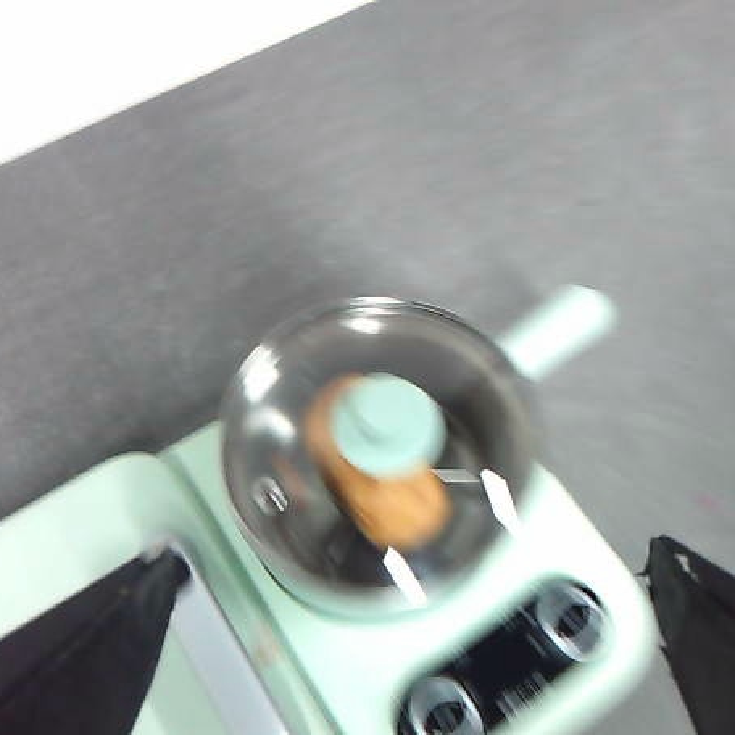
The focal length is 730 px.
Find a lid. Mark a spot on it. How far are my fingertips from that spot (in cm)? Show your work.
Where the fingertips would meet: at (419, 563), depth ≈ 12.3 cm
Lid: at (381, 423), depth ≈ 32.2 cm
Ahead = object depth − fingertip depth = 32.2 − 12.3 = 19.9 cm
Right of the fingertips ≈ -1.5 cm
Down from the fingertips ≈ -1.4 cm
Total distance = √(ahead² + right² + down²) = √(19.9² + (-1.5)² + (-1.4)²) = 20.0 cm
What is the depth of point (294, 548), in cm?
33.5
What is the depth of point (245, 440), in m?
0.352
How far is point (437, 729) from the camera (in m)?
0.375
